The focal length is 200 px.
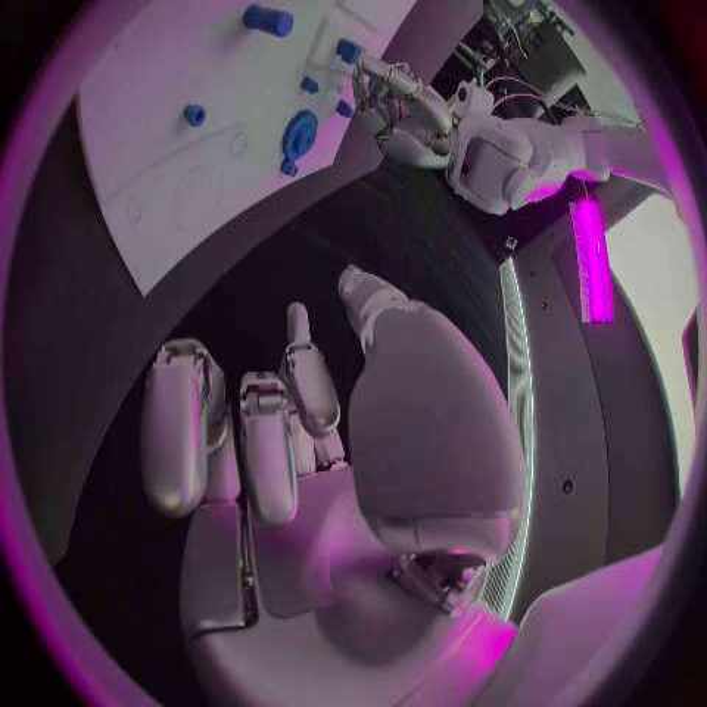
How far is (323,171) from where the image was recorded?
1.192 feet

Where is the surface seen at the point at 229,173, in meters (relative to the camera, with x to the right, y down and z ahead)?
(-0.135, -0.162, 0.162)

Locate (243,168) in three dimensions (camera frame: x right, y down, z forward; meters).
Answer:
(-0.126, -0.177, 0.176)

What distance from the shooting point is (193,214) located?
0.505 feet

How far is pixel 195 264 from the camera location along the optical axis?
0.213 meters

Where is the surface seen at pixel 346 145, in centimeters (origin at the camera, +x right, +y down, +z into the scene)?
(-0.5, -37.7, 35.2)

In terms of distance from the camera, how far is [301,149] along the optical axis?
21.4 cm

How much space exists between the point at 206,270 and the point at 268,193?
0.134m

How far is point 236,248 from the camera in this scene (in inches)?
11.20

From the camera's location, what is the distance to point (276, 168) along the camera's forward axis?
227mm

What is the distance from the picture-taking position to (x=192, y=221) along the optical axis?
0.519ft

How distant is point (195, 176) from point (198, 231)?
2.51 inches

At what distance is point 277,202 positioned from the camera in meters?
0.306

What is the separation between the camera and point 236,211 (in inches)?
8.56

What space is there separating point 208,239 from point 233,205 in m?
0.050
